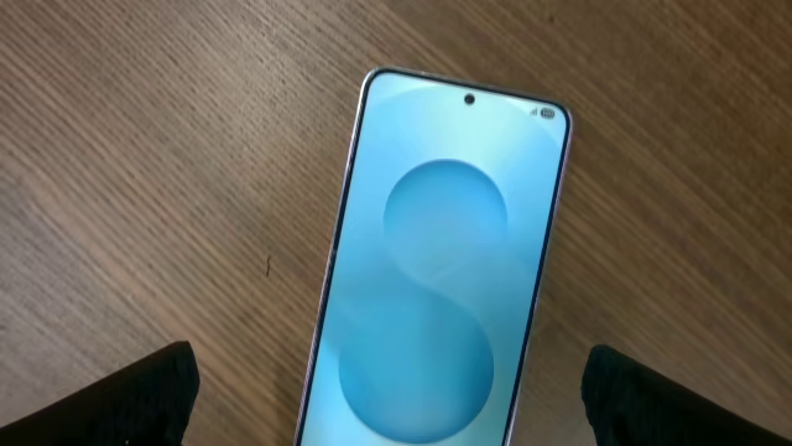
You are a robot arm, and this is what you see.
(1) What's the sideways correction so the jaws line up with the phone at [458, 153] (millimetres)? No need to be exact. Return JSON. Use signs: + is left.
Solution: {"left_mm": -22}
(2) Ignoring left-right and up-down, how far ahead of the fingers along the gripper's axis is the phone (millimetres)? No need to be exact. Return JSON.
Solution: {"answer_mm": 65}
